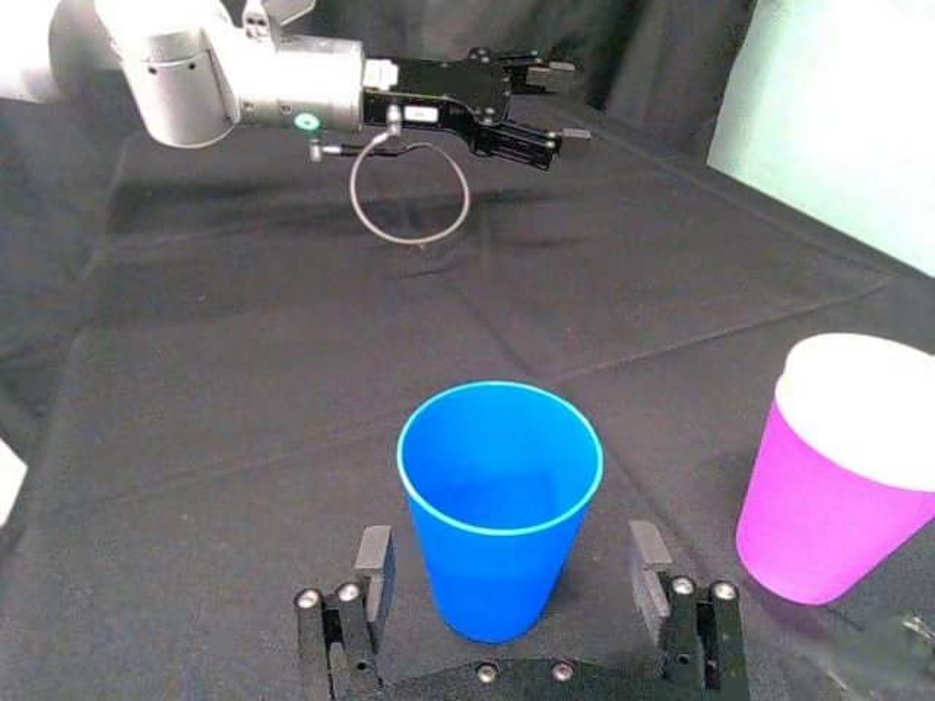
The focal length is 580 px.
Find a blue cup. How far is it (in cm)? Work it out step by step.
Position in the image: (501, 460)
Edge pixels: (436, 602), (531, 387)
Size in the image = √((531 - 436)² + (602 - 387)²) = 235 px
Real size ≈ 8.5 cm
Distance from the camera = focal length · real size / size in the image = 580 · 8.5 / 235 = 21.0 cm
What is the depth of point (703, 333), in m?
0.375
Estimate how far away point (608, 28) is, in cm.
79.7
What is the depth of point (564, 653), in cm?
21.0
